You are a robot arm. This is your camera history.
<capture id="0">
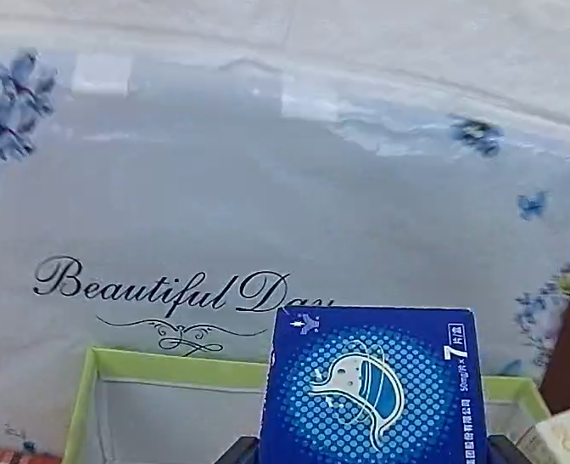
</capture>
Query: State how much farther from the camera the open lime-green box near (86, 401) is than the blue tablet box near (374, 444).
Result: 17.7 cm
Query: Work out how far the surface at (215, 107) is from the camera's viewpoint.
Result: 31.4 cm
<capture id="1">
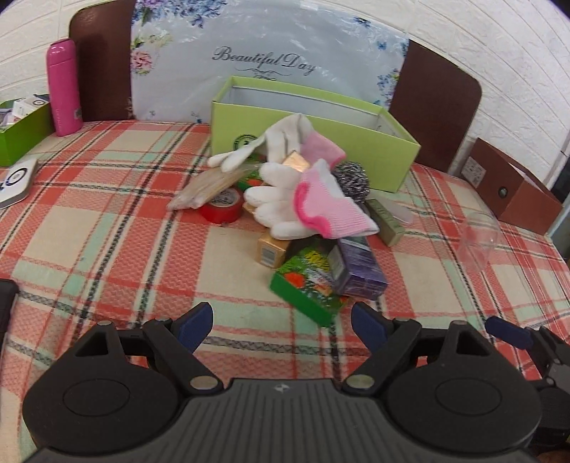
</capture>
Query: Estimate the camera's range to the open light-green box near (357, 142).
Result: 31.2 cm
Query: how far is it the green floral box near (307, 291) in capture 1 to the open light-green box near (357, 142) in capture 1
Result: 21.0 cm
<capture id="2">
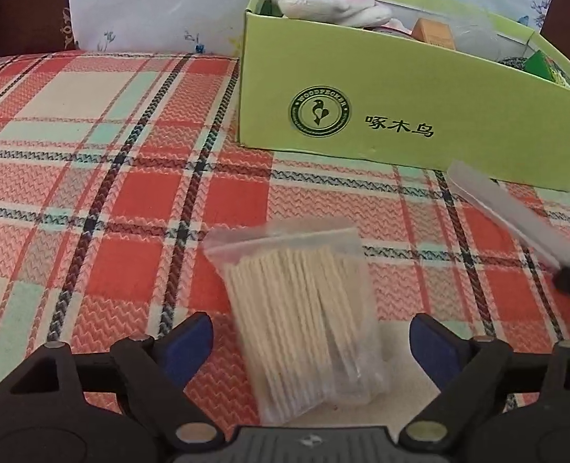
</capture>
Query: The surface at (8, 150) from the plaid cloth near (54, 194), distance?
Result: 7.0 cm
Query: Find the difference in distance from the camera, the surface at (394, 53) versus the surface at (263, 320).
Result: 2.6 cm
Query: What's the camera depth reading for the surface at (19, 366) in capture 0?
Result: 36.1 cm
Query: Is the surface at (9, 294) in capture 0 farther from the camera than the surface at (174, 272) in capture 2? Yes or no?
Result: yes
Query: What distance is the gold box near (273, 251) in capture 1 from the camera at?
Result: 22.3 cm
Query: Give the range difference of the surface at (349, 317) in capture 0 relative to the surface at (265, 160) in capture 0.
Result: -16.4 cm
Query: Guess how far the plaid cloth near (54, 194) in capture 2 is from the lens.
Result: 19.4 cm
